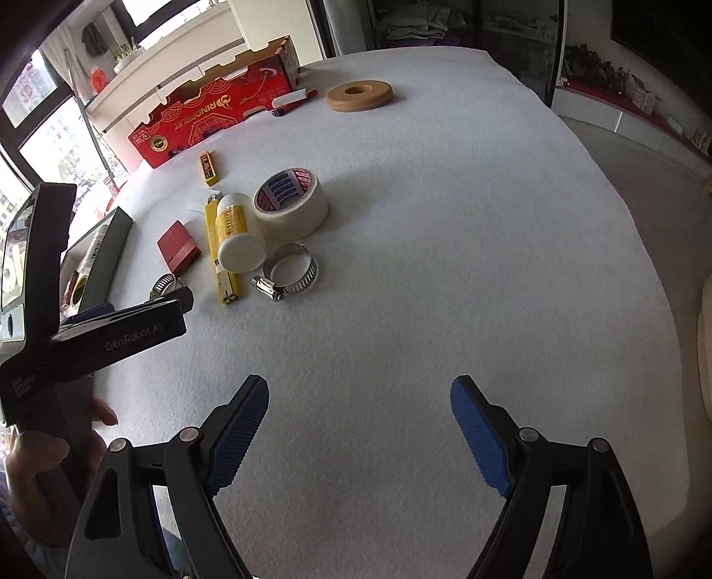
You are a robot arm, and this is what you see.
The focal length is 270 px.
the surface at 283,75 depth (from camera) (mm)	276
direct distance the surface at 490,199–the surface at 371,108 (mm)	192
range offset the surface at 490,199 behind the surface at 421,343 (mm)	33
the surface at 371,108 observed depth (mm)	263
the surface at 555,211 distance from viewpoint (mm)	167
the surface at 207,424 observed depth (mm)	76
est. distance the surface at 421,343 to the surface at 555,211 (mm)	154
